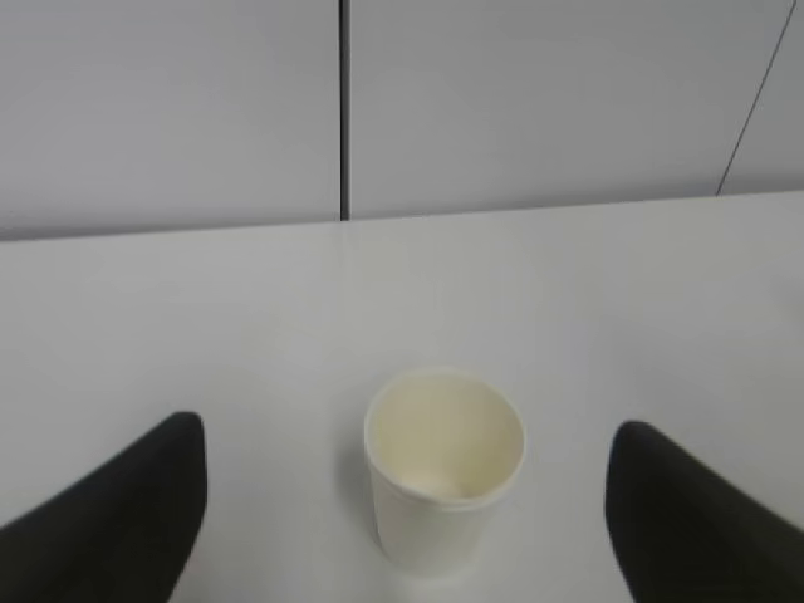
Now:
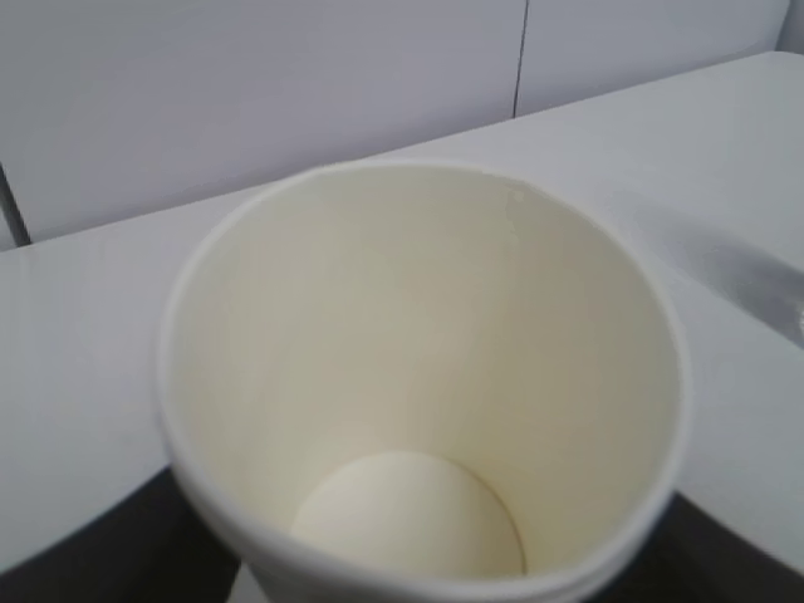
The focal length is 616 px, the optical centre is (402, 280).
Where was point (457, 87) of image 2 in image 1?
[673, 163]
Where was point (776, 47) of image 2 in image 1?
out of view
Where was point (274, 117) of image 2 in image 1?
[522, 164]
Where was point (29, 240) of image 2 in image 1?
[348, 216]
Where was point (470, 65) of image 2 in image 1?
[689, 148]
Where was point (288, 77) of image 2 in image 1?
[541, 139]
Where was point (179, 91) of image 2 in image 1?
[465, 139]
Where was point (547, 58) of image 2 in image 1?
[761, 151]
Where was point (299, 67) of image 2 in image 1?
[552, 133]
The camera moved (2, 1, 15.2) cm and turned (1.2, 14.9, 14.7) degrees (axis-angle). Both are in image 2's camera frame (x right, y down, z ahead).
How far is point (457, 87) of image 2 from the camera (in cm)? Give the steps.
Match in image 1: (673, 163)
Lens distortion: small
Corrected for the turn = (673, 163) rotated by (-1.2, -14.9, -14.7) degrees = (466, 143)
Parallax in y = 143 - 87 = 56 px
Pixels from centre = 143 - 280 = -137 px
Depth = (focal length * move down - pixels from centre * move ahead) / parallax = (616 * 1 - (-137) * 15.2) / 56 = (616 - (-2082.4)) / 56 = 2698.4 / 56 = 48.2 cm
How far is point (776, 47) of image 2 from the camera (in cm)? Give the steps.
Match in image 1: out of view, so can't triangulate
Depth by eye ≈ 69.5 cm
